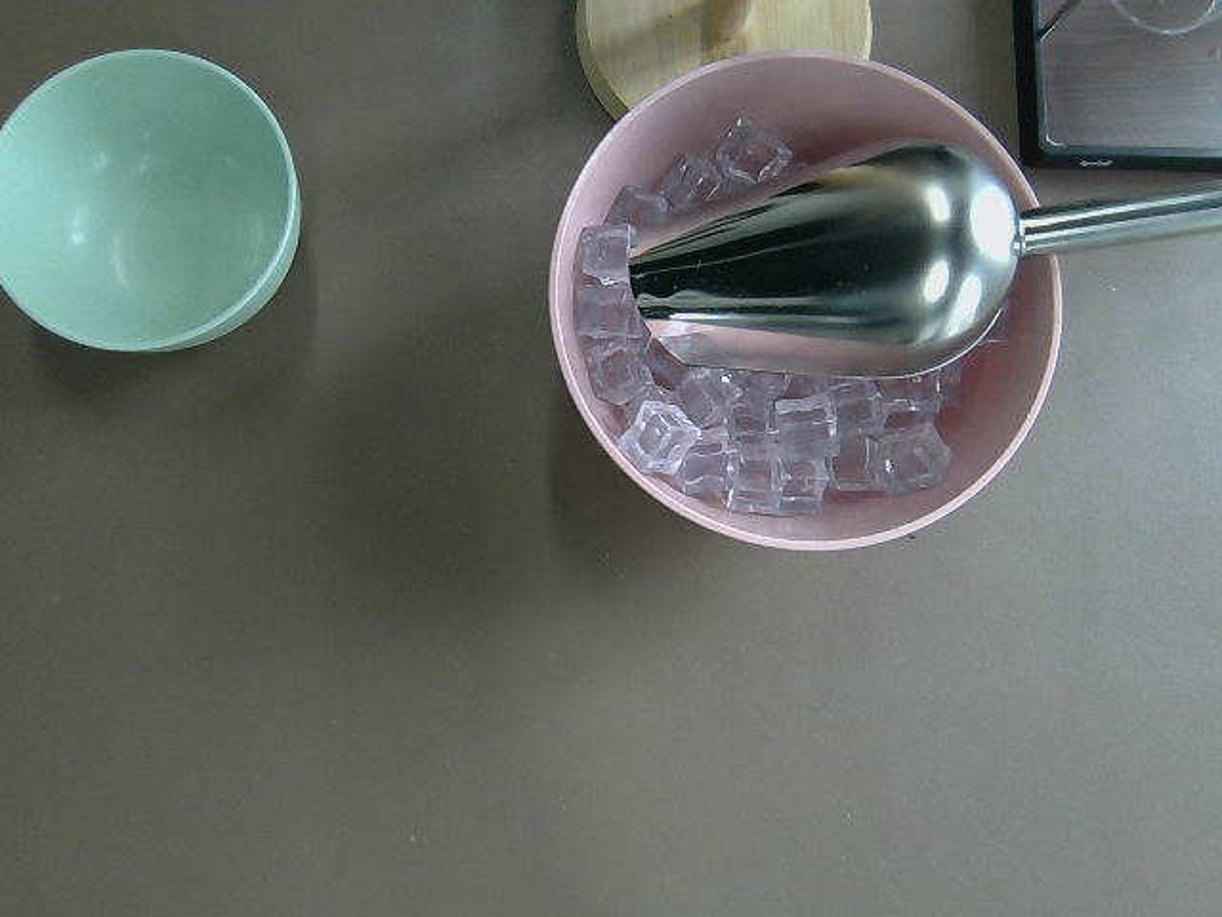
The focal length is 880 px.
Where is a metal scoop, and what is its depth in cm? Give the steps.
Location: (871, 266)
Opposite edges: (897, 145), (964, 351)
Apparent size = √((964 − 897)² + (351 − 145)²) = 217 px
Actual size ≈ 8.2 cm
Depth = focal length × actual size ÷ apparent size = 880 × 8.2 ÷ 217 = 33.3 cm
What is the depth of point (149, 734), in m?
0.40
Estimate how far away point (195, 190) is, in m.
0.42
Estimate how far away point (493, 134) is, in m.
0.44
